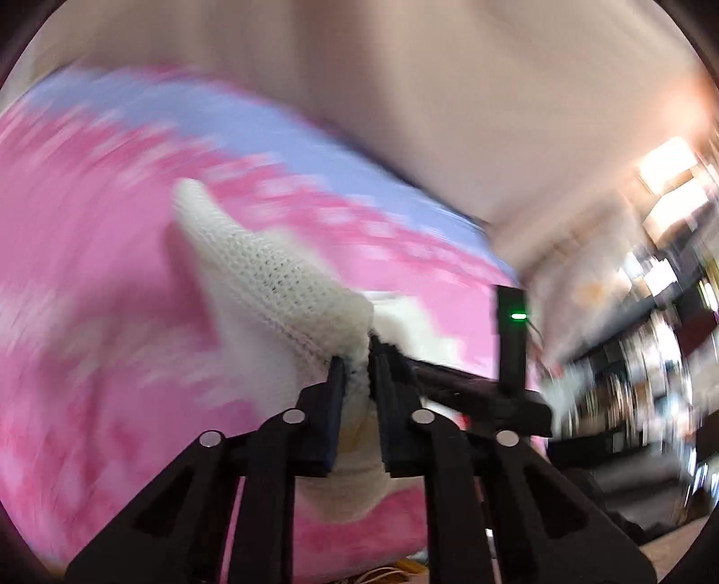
Could you work out the distance between the point at 307,188 and the point at 470,321, in meters? ~0.425 m
If I'm looking through this camera, how far away is the point at 493,142, in meters? ~0.492 m
How far does the point at 207,185 lie from the point of view of this shot, in meters? ~0.320 m
how far behind the point at 470,321, depth-wise, is the point at 491,214, in meters? ~0.148 m
What's the camera's distance to the point at 212,385, in meters? ~0.234 m
